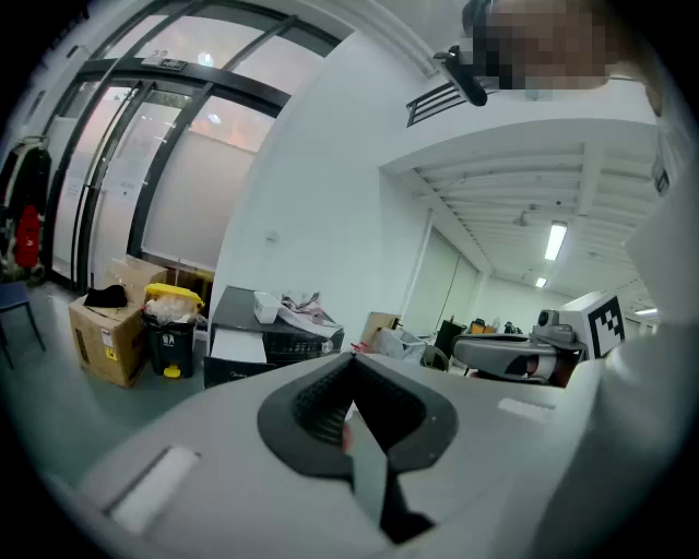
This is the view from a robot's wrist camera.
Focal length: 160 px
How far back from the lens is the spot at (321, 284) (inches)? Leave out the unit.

64.3

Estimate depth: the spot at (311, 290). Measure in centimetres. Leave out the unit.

159.3

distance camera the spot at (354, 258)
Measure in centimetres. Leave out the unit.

177.1

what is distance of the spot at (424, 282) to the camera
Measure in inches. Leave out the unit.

110.6

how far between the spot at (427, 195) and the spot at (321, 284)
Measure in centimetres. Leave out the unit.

181.3

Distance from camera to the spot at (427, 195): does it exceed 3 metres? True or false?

False

